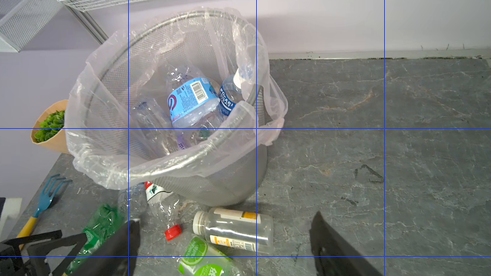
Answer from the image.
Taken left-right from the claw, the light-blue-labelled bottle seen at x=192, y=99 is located 5 centimetres to the left.
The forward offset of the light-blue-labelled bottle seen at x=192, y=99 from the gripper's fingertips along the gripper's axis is 25 centimetres.
